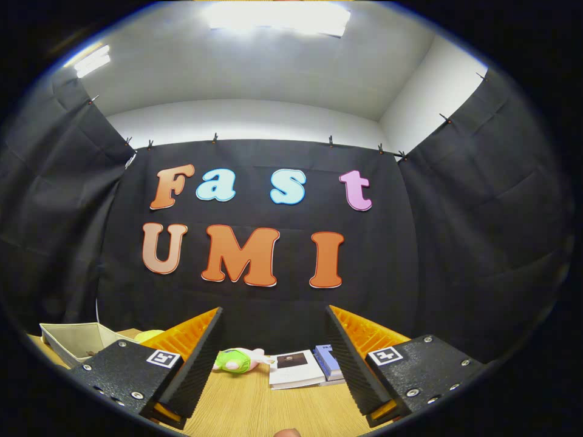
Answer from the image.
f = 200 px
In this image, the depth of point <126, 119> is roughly 71.4 in.
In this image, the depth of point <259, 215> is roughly 39.8 in.
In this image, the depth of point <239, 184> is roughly 42.6 in.
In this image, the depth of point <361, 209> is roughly 42.3 in.
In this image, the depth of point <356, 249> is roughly 38.7 in.
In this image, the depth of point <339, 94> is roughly 76.7 in.
